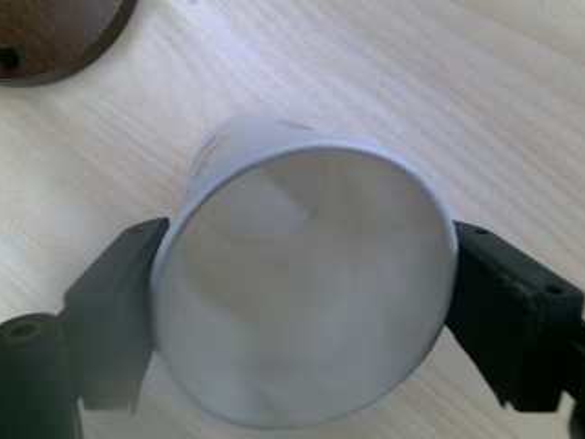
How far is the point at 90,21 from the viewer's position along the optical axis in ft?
0.477

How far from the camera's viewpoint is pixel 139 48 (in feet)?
0.517

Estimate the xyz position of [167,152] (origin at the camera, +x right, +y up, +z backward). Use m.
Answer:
(-0.052, 0.028, -0.162)

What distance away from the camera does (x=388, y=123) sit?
0.165 meters

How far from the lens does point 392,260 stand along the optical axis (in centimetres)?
10.4

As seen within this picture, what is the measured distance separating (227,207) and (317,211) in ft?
0.121

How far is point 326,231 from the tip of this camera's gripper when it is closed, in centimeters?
4.1

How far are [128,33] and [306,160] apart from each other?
0.292 ft

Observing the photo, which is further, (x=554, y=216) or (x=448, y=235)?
(x=554, y=216)

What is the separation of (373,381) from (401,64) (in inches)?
4.86

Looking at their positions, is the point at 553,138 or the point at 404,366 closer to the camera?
the point at 404,366

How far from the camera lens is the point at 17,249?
0.536 ft

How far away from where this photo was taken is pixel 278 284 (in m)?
0.137

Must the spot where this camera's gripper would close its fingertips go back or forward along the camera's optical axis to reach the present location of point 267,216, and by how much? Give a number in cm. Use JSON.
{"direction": "forward", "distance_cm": 5.2}

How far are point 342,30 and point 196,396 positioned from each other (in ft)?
0.471

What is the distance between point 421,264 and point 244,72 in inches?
4.25

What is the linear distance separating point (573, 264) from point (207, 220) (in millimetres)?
154

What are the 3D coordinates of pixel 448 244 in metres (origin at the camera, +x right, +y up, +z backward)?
(0.033, -0.005, -0.088)

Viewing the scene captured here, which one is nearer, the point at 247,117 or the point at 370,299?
the point at 370,299

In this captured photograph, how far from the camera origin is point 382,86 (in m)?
0.163

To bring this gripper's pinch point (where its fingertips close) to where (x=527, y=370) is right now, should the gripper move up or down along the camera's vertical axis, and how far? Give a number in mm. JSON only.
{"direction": "down", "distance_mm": 18}

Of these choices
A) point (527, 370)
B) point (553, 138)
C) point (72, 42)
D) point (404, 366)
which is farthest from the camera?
point (553, 138)

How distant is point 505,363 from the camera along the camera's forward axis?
7.6 centimetres

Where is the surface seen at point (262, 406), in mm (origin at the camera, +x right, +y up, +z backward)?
(-7, -43, -90)

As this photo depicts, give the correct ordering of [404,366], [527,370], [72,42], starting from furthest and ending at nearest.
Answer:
[72,42] > [404,366] > [527,370]

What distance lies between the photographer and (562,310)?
0.069 meters

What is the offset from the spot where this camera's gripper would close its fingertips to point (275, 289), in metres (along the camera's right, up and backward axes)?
(-0.007, -0.015, -0.021)
